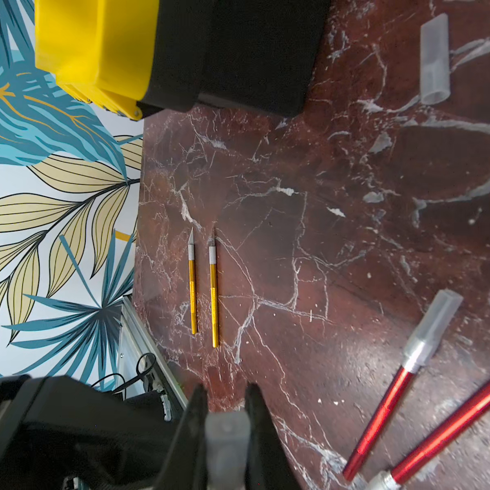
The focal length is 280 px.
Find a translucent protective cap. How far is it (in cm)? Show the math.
Pixel: (421, 348)
Edge pixels: (407, 370), (453, 291)
Size in pixels = sqrt((453 - 407)^2 + (370 - 291)^2) = 91 px
Physical size ≈ 4.9 cm
Depth = focal length * physical size / size in pixels = 280 * 4.9 / 91 = 15.1 cm
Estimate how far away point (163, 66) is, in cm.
14.2
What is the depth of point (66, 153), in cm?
55.3
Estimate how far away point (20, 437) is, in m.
0.103
